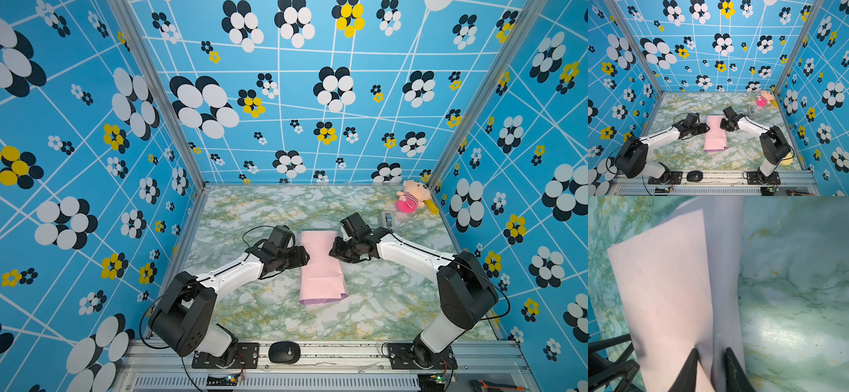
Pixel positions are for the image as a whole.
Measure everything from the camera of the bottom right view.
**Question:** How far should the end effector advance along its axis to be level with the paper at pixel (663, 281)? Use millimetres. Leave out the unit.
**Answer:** 18

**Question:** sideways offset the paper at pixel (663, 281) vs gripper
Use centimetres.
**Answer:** left: 4

